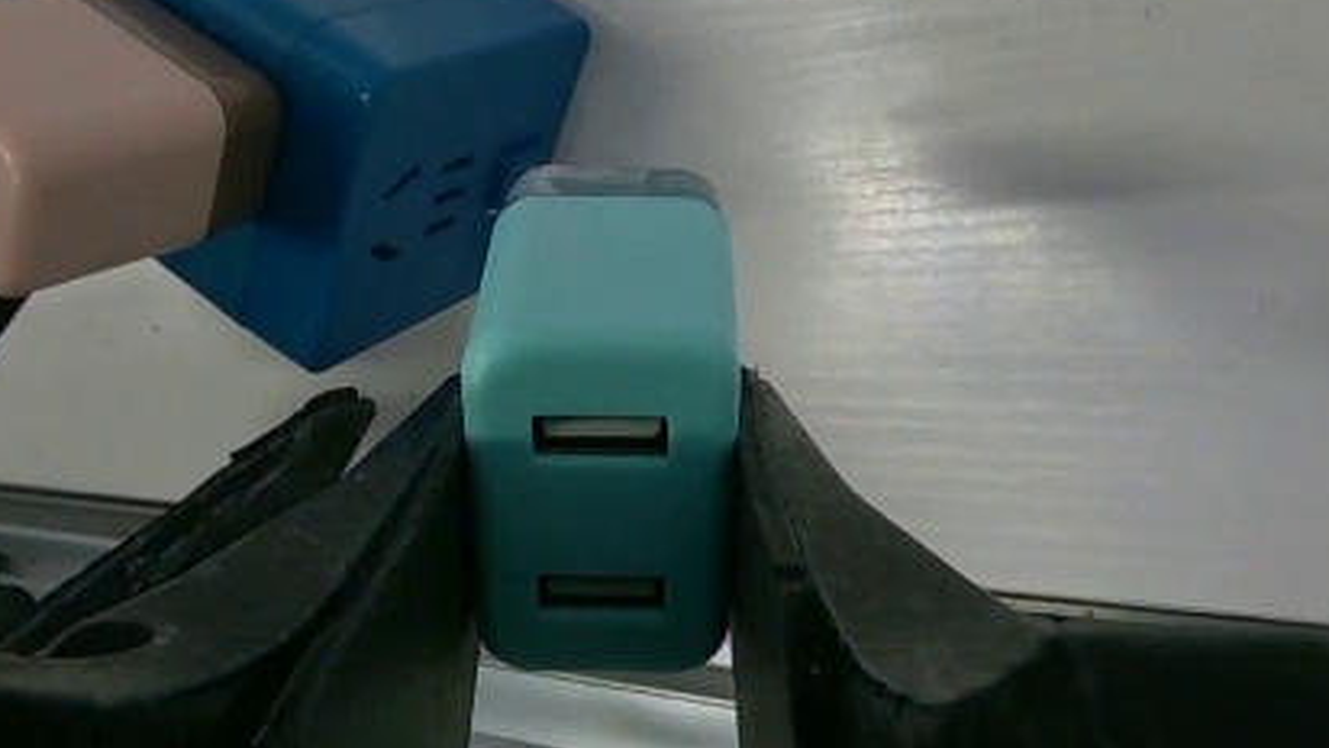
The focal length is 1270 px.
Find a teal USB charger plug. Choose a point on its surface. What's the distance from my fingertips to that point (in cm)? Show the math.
Where the fingertips would meet: at (610, 412), depth ≈ 14.9 cm
Teal USB charger plug: at (604, 382), depth ≈ 11.8 cm
Ahead = object depth - fingertip depth = 11.8 - 14.9 = -3.1 cm
Right of the fingertips ≈ 0.1 cm
Down from the fingertips ≈ -0.7 cm
Distance = √(ahead² + right² + down²) = √((-3.1)² + 0.1² + (-0.7)²) = 3.2 cm
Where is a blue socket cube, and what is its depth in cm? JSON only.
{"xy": [424, 69], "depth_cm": 19.1}
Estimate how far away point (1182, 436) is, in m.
0.198
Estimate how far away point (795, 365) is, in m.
0.231
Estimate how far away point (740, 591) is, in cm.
8.6
